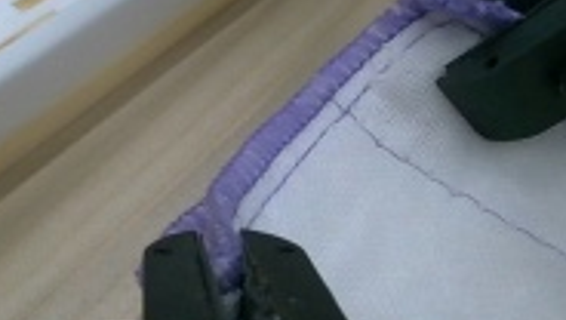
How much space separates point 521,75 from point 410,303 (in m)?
0.052

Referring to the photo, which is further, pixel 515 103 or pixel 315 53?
pixel 315 53

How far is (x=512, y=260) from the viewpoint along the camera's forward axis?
0.447ft

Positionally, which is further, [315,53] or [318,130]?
[315,53]

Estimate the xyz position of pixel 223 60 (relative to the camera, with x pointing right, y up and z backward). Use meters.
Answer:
(-0.017, 0.026, -0.180)

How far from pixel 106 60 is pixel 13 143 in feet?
0.098

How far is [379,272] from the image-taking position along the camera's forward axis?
12.8 centimetres

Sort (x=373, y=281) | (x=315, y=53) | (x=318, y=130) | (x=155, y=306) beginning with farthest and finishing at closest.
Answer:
(x=315, y=53) > (x=318, y=130) > (x=373, y=281) > (x=155, y=306)

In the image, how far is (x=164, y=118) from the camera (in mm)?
162

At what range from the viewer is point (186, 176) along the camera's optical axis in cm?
15.3

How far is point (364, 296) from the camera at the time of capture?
12.3 cm

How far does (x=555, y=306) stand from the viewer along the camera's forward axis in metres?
0.130

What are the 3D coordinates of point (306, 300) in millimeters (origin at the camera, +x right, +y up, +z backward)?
(3, -17, -83)

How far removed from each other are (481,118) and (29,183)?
9.6cm

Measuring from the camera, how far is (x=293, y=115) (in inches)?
5.82

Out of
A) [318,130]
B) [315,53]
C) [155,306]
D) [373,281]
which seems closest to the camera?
[155,306]

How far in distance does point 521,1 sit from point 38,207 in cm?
10.9

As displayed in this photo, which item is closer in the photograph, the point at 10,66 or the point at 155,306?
the point at 155,306

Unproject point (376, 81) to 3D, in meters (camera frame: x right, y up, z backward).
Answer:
(0.020, 0.017, -0.157)

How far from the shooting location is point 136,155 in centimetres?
15.3

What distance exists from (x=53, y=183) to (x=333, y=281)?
0.214ft

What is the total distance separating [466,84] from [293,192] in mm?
39

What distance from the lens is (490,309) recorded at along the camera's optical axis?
12.7 cm
